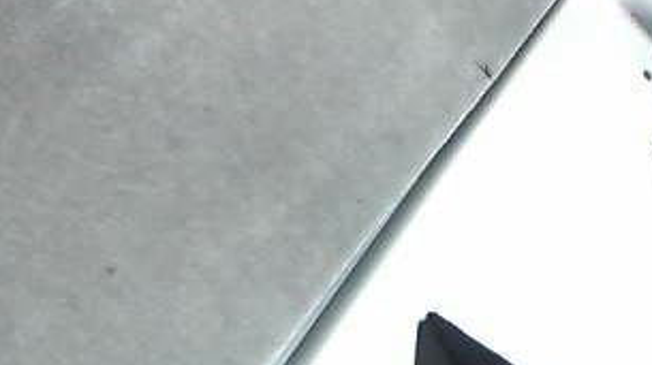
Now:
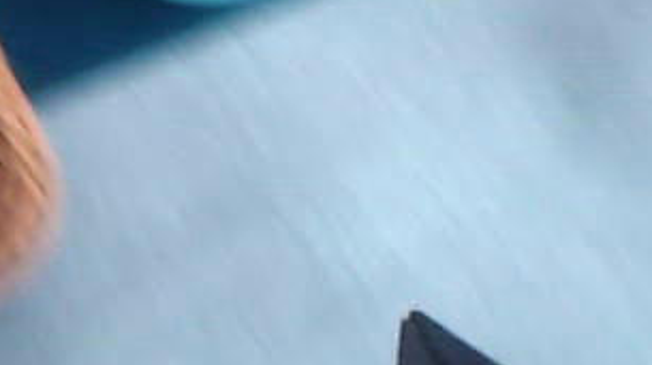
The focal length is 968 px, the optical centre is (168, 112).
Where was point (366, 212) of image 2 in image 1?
out of view
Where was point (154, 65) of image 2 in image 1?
out of view
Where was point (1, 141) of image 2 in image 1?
out of view
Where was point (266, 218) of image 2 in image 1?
out of view
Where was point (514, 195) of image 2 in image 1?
out of view
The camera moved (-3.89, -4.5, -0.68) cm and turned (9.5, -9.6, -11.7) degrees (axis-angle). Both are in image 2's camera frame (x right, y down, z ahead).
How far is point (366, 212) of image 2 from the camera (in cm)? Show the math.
Match in image 1: out of view, so can't triangulate
Depth by eye ≈ 38.5 cm
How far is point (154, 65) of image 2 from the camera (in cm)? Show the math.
Match in image 1: out of view, so can't triangulate
Depth by eye ≈ 37.7 cm
